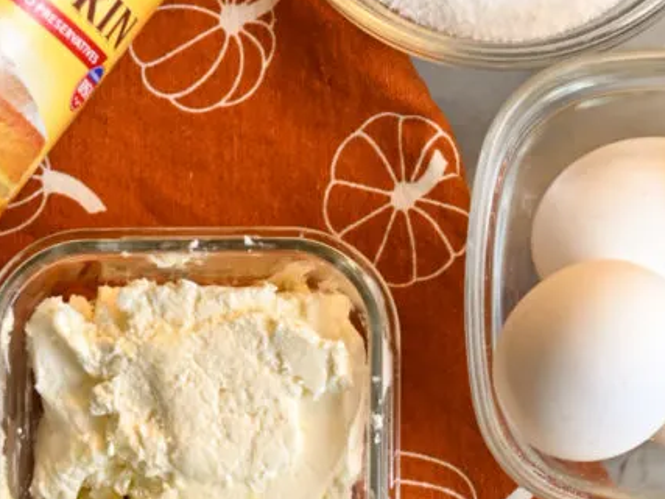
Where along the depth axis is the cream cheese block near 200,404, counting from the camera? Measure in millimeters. 562 mm
